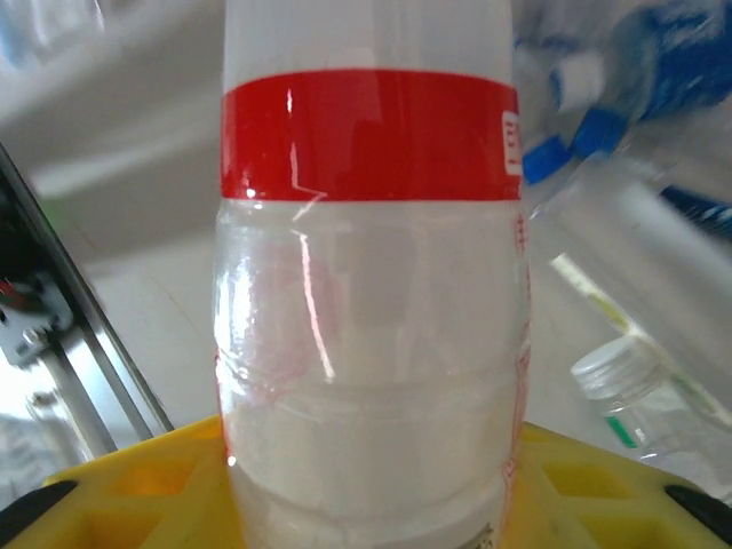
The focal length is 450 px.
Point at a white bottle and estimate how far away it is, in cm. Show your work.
Position in the image: (621, 376)
Edges: (635, 450), (688, 401)
Size in the image = √((688 − 635)² + (450 − 401)²) = 72 px
Real size ≈ 3.7 cm
Distance = focal length × real size / size in the image = 450 × 3.7 / 72 = 23.1 cm
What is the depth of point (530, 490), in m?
0.064
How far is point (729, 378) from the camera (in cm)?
21.9
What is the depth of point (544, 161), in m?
0.267
